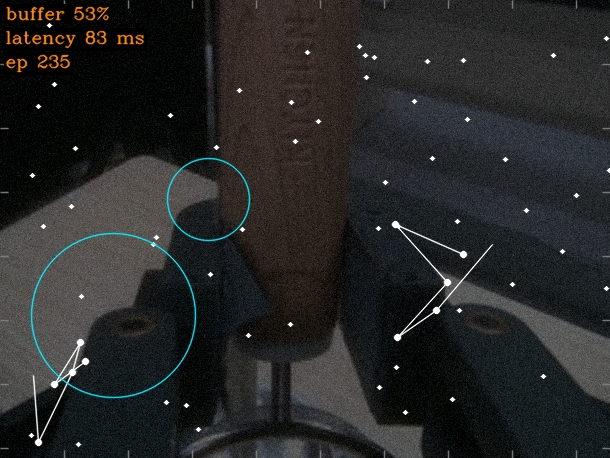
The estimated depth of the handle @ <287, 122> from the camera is 8.5 cm.
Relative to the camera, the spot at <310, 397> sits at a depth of 42.9 cm.
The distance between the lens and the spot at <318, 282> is 9.5 cm.
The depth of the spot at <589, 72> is 162.1 cm.
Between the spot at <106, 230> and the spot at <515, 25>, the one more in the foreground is the spot at <106, 230>.
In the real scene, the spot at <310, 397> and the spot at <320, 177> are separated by 36.9 cm, point to point.
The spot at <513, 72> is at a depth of 171.1 cm.
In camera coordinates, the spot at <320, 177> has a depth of 8.9 cm.
